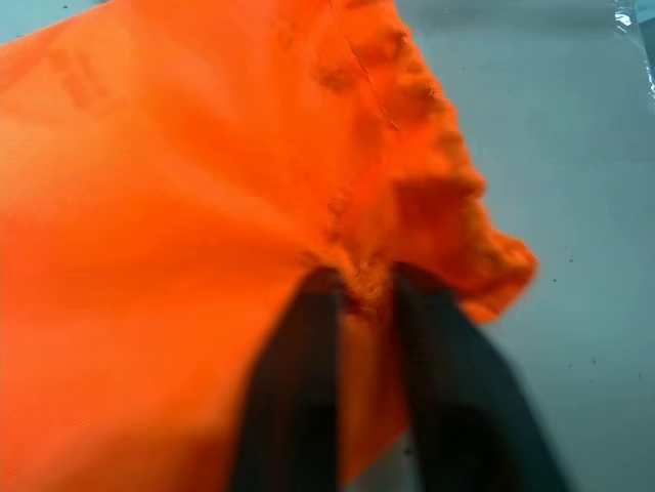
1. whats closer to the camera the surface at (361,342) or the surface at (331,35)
surface at (361,342)
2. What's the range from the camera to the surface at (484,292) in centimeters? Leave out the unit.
9.0
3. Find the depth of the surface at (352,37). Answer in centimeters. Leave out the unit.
10.6
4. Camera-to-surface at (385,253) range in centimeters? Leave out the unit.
9.7
